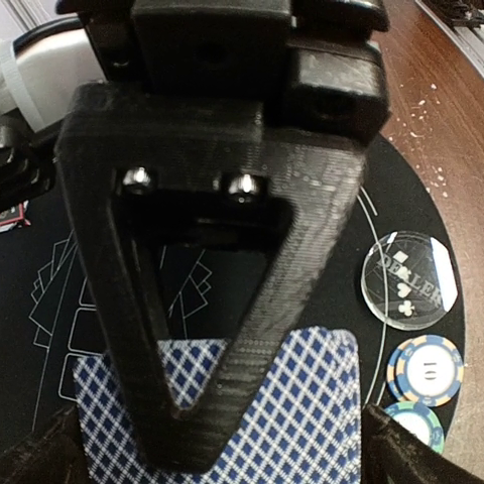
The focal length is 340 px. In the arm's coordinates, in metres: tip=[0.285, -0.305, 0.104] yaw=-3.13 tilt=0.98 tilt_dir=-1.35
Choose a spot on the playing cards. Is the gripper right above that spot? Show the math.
Playing cards: at (310, 424)
Spot straight below the gripper: (221, 428)
Gap right in the picture ≈ 0.028 m
Gap up in the picture ≈ 0.001 m
Picture right, in the arm's axes = (cos(yaw), sin(yaw)) = (cos(-3.13), sin(-3.13)) = (-1.000, -0.012)
Picture up, in the arm's axes = (-sin(yaw), cos(yaw)) = (0.012, -1.000)
Move = gap right × picture right + gap up × picture up = 0.028 × (-1.000, -0.012) + 0.001 × (0.012, -1.000) = (-0.028, -0.001) m
Goal = tip + move = (0.285, -0.305) + (-0.028, -0.001) = (0.257, -0.306) m
Distance to move = √((-0.028)² + (-0.001)²) = 0.028 m
Lined up (within 0.02 m)? 0.028 ≥ 0.02, so no
